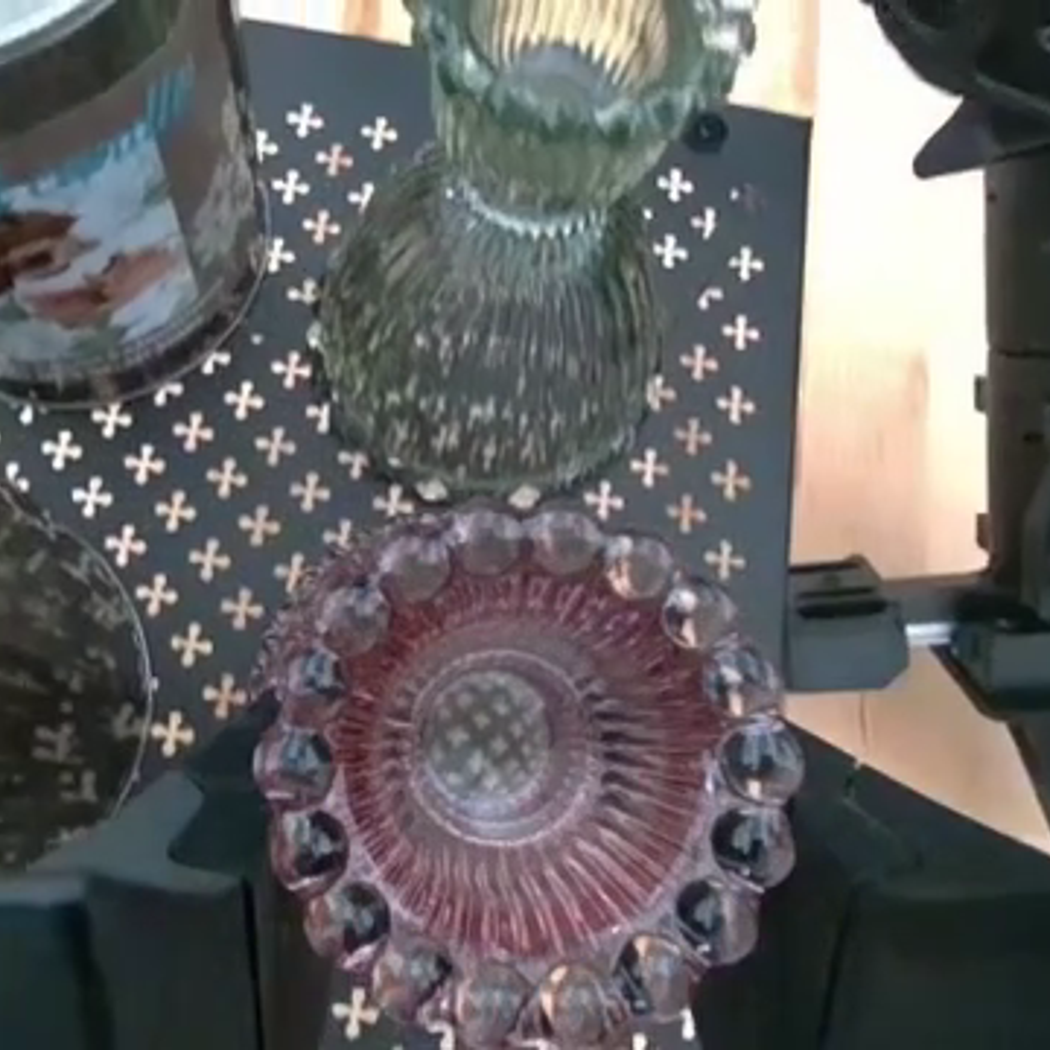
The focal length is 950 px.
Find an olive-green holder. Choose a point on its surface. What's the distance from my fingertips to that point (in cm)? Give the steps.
Where the fingertips would meet: pixel (494, 700), depth ≈ 11.0 cm
Olive-green holder: pixel (526, 249), depth ≈ 13.8 cm
Ahead = object depth - fingertip depth = 13.8 - 11.0 = 2.8 cm
Right of the fingertips ≈ 0.7 cm
Down from the fingertips ≈ -6.1 cm
Straight-line distance = sqrt(ahead^2 + right^2 + down^2) = sqrt(2.8^2 + 0.7^2 + (-6.1)^2) = 6.7 cm
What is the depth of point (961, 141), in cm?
24.6
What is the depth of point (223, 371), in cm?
18.4
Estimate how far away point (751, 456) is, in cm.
18.4
